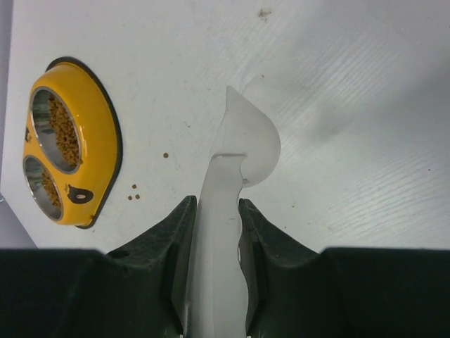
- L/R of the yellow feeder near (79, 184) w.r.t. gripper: left
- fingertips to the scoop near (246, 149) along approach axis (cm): 4
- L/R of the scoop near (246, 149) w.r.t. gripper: right
